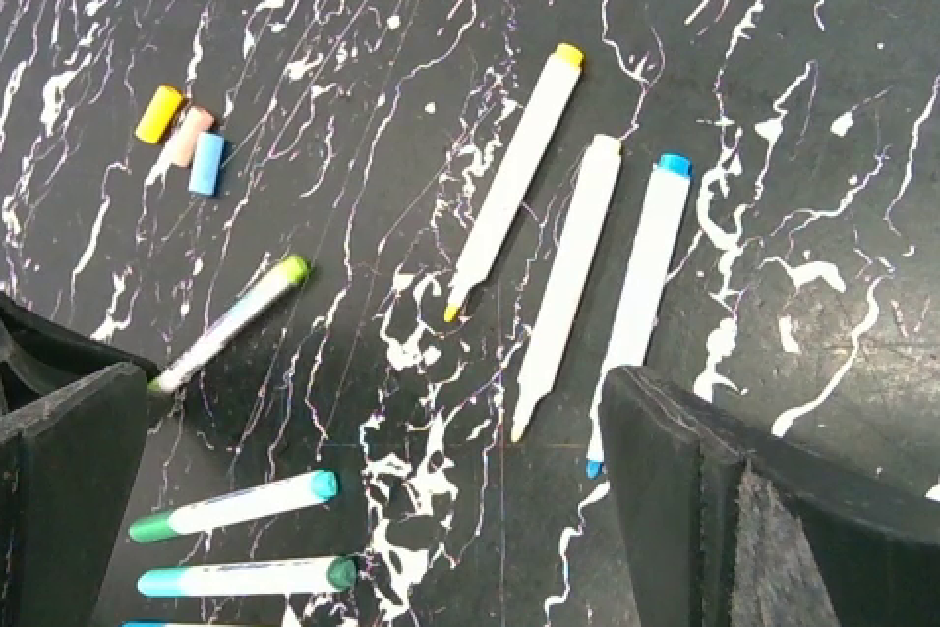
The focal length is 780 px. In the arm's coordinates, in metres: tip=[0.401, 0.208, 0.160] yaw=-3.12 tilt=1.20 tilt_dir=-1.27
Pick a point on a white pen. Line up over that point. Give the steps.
White pen: at (602, 160)
Where the gripper would land: (614, 416)
Error right in the image ≈ 0.005 m
Error up in the image ≈ 0.089 m
Image right, in the arm's axes = (cos(yaw), sin(yaw)) = (cos(-3.12), sin(-3.12)) = (-1.000, -0.022)
Image up, in the arm's axes = (-sin(yaw), cos(yaw)) = (0.022, -1.000)
Move = error right × image right + error up × image up = 0.005 × (-1.000, -0.022) + 0.089 × (0.022, -1.000) = (-0.003, -0.089) m
Goal = tip + move = (0.401, 0.208) + (-0.003, -0.089) = (0.398, 0.119) m
Length of the move = √((-0.003)² + (-0.089)²) = 0.089 m
Lined up before moving (within 0.02 m)? 0.089 ≥ 0.02, so no
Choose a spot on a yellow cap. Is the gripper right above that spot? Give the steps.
Yellow cap: at (162, 107)
Where the gripper would land: (614, 416)
Error right in the image ≈ -0.228 m
Error up in the image ≈ 0.169 m
Image right, in the arm's axes = (cos(yaw), sin(yaw)) = (cos(-3.12), sin(-3.12)) = (-1.000, -0.022)
Image up, in the arm's axes = (-sin(yaw), cos(yaw)) = (0.022, -1.000)
Move = error right × image right + error up × image up = -0.228 × (-1.000, -0.022) + 0.169 × (0.022, -1.000) = (0.232, -0.164) m
Goal = tip + move = (0.401, 0.208) + (0.232, -0.164) = (0.633, 0.044) m
Length of the move = √(0.232² + (-0.164)²) = 0.284 m
Lined up (within 0.02 m)? 0.284 ≥ 0.02, so no
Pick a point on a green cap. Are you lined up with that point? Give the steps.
Green cap: at (341, 572)
Where the gripper would land: (614, 416)
Error right in the image ≈ -0.112 m
Error up in the image ≈ -0.058 m
Image right, in the arm's axes = (cos(yaw), sin(yaw)) = (cos(-3.12), sin(-3.12)) = (-1.000, -0.022)
Image up, in the arm's axes = (-sin(yaw), cos(yaw)) = (0.022, -1.000)
Move = error right × image right + error up × image up = -0.112 × (-1.000, -0.022) + (-0.058) × (0.022, -1.000) = (0.111, 0.060) m
Goal = tip + move = (0.401, 0.208) + (0.111, 0.060) = (0.512, 0.268) m
Length of the move = √(0.111² + 0.060²) = 0.126 m
Lined up (within 0.02 m)? 0.126 ≥ 0.02, so no
